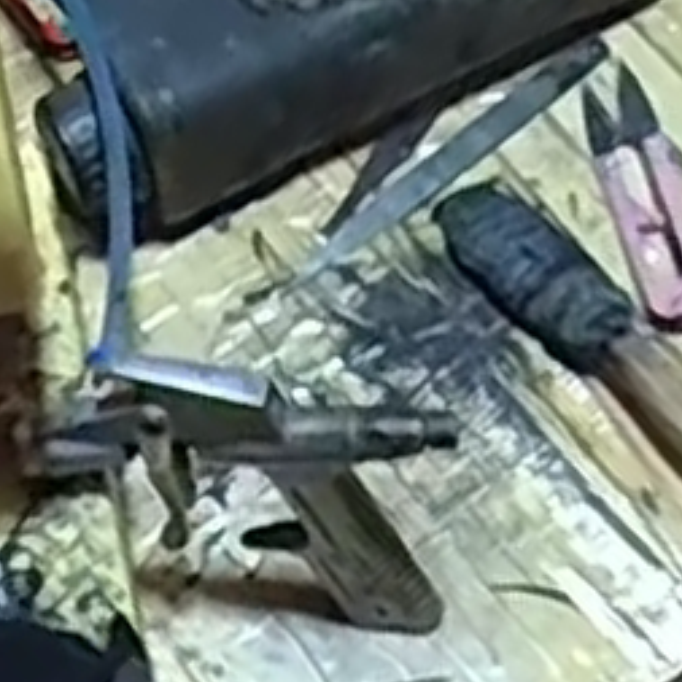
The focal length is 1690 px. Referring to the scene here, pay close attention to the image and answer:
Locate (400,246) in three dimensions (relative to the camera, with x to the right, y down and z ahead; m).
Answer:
(0.019, -0.031, 0.550)

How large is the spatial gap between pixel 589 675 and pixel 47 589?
0.505 feet

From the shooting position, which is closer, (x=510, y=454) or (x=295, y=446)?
(x=295, y=446)

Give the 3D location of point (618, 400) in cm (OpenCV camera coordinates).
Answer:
(8.4, 1.8, 51.4)

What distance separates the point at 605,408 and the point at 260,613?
0.402 ft

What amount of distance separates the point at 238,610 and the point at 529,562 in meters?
0.085

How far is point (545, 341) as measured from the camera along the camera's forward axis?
20.66 inches

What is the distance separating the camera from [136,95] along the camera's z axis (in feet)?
1.659

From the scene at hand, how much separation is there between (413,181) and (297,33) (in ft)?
0.234

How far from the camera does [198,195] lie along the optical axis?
20.96 inches

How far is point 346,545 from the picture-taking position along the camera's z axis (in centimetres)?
44.3

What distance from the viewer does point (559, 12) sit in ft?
1.893

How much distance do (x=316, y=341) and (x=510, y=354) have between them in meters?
0.061

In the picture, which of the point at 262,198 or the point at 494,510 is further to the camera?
the point at 262,198

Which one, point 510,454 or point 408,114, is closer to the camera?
point 510,454

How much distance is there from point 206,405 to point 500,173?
0.197 metres

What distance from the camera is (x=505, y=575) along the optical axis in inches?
19.18

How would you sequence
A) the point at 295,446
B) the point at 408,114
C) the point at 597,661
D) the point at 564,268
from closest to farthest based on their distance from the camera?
the point at 295,446
the point at 597,661
the point at 564,268
the point at 408,114

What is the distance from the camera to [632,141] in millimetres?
566

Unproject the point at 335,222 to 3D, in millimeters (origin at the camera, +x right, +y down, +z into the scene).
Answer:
(-2, -39, 556)

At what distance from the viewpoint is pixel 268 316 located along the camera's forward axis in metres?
0.539

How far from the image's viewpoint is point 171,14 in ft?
1.709

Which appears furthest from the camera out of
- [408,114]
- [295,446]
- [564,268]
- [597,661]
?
[408,114]
